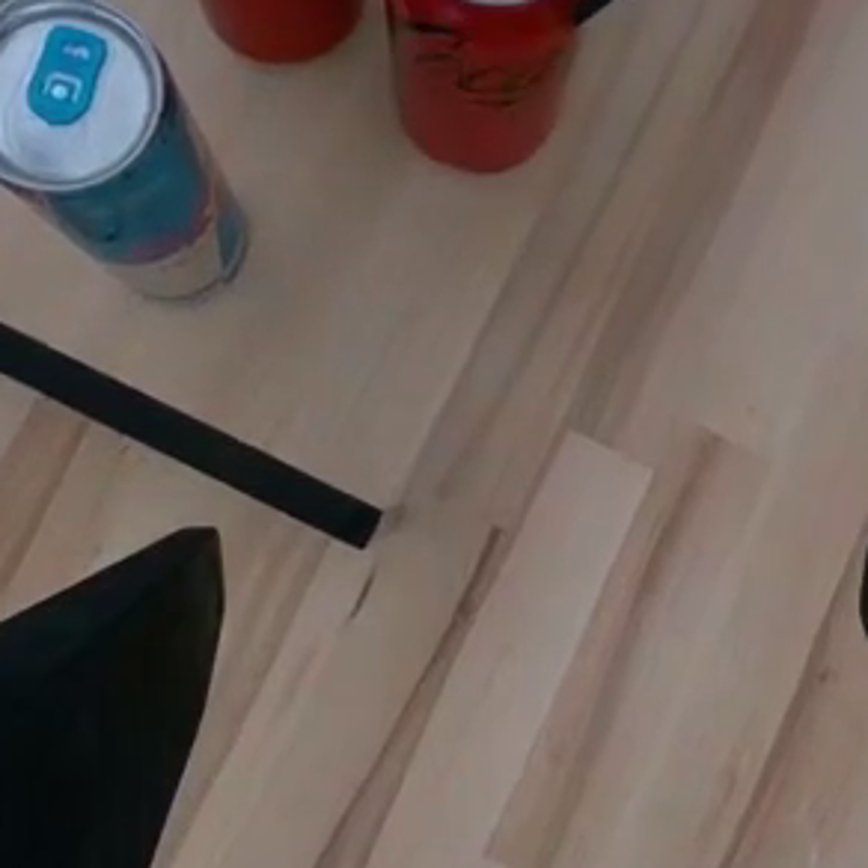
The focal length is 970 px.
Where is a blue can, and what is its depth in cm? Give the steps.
Pixel: (90, 129)
Endpoints: (43, 215), (173, 84)
Size in pixels = √((173 - 43)² + (215 - 84)²) = 185 px
Actual size ≈ 4.7 cm
Depth = focal length × actual size / size in pixels = 970 × 4.7 / 185 = 24.6 cm
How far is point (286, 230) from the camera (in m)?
0.372
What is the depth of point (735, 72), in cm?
43.6
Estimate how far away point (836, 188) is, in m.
0.433
